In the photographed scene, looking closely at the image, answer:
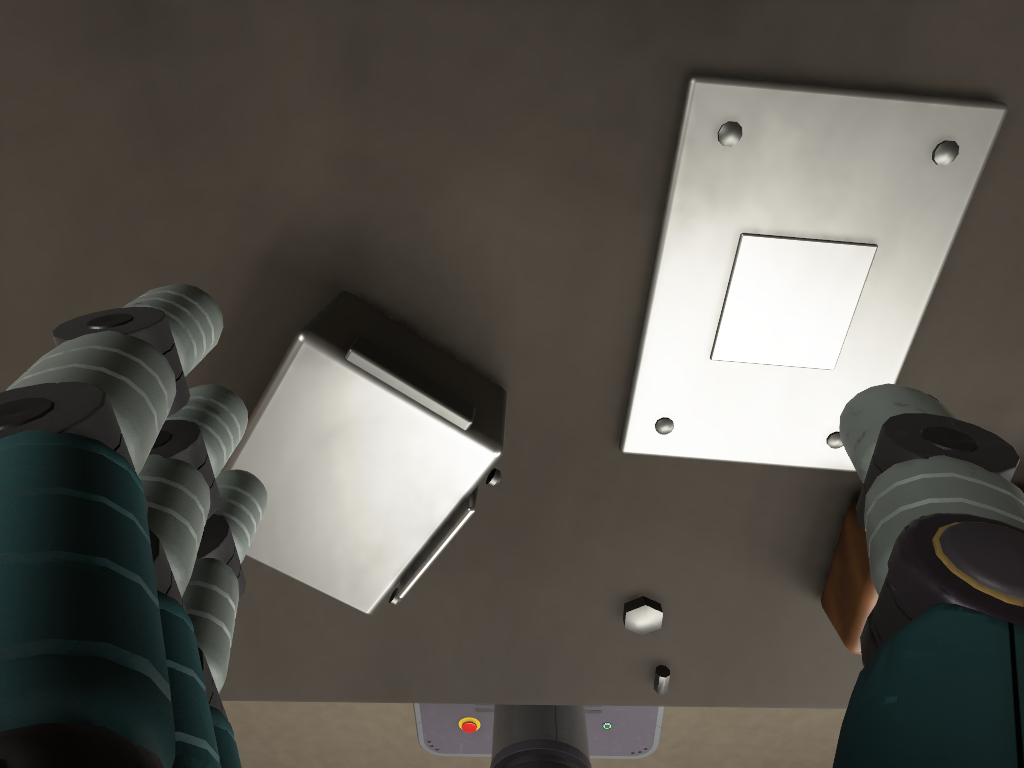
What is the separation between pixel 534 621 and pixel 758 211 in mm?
335

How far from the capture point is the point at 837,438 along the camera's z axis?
1.181 feet

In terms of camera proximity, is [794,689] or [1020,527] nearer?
[1020,527]

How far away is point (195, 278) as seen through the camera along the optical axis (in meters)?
0.338

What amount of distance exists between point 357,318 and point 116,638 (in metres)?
0.259

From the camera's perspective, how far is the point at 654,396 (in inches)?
13.96

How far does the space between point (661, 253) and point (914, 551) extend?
22.7cm

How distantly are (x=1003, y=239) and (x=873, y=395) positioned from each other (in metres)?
0.216

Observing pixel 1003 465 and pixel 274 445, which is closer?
pixel 1003 465

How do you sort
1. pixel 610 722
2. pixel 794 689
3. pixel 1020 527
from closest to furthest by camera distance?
pixel 1020 527 < pixel 794 689 < pixel 610 722

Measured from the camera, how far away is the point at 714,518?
1.325 ft

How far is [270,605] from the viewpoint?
17.77 inches

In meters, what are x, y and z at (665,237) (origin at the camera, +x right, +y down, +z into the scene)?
(0.084, -0.080, 0.313)

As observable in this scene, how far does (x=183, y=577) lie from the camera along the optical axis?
0.138 metres

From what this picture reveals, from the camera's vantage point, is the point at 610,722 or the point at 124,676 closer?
the point at 124,676

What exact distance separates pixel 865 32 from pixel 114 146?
38.7 centimetres

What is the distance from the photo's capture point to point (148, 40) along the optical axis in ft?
0.936

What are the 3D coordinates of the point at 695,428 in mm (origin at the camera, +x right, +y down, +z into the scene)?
(117, 28, 364)

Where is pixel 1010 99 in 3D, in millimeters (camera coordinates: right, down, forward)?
(250, -143, 287)

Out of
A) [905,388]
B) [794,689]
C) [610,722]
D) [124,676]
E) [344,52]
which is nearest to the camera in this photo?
[124,676]

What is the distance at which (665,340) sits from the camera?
1.111ft

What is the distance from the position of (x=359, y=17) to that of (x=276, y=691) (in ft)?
1.677

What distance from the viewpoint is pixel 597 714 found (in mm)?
1218
